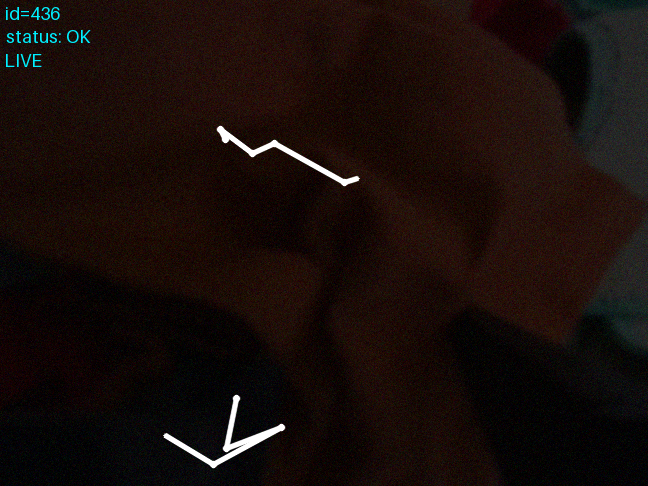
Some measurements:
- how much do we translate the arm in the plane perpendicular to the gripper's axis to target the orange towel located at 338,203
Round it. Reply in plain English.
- Move the gripper 1 centimeter to the left and 3 centimeters up.
